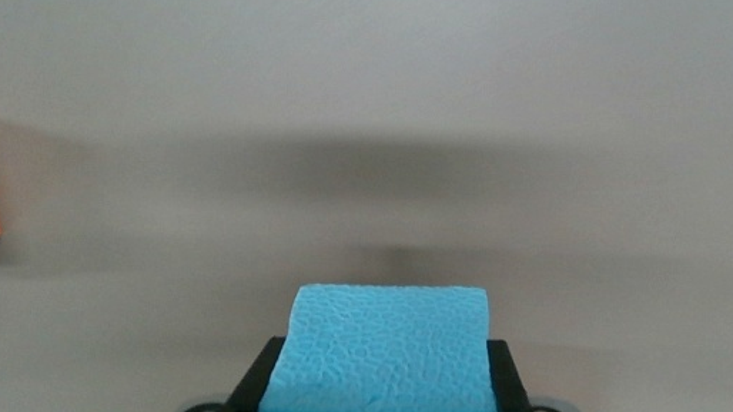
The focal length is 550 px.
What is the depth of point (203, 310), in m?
0.280
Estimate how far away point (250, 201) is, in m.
0.270
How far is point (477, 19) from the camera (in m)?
0.258
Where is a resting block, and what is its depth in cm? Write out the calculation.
Pixel: (378, 405)
Edge pixels: (267, 389), (491, 389)
Span in the image = 491 - 267 = 224 px
Real span ≈ 5.2 cm
Depth = focal length × real span / span in the image = 550 × 5.2 / 224 = 12.8 cm
